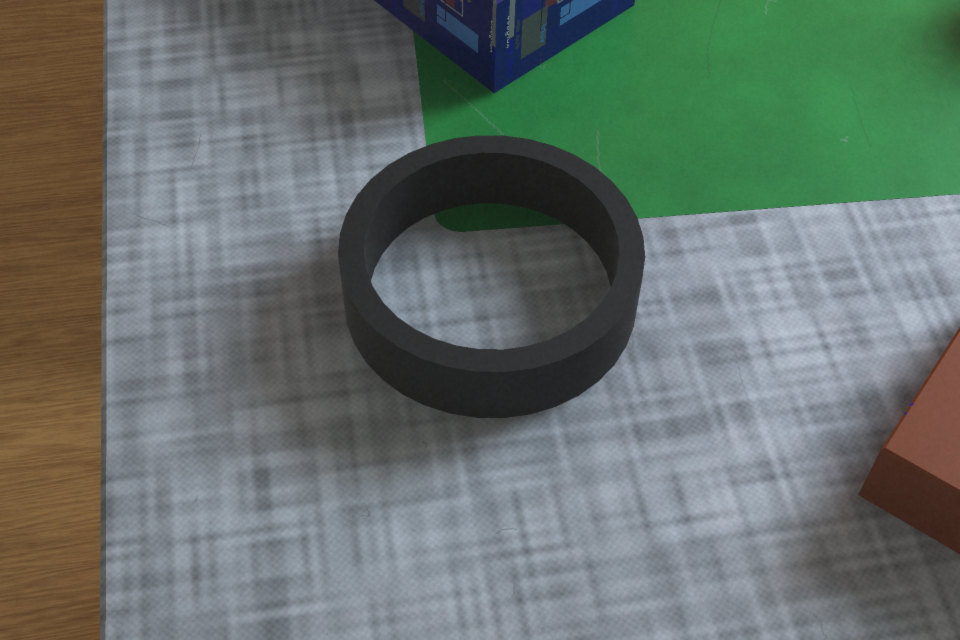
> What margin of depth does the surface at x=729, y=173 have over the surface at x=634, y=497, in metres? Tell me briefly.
by 0.074m
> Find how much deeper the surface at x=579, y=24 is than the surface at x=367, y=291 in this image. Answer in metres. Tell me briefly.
That's about 0.093m.
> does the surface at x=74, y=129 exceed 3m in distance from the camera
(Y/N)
N.
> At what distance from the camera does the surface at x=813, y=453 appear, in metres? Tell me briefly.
Maybe 0.372m.
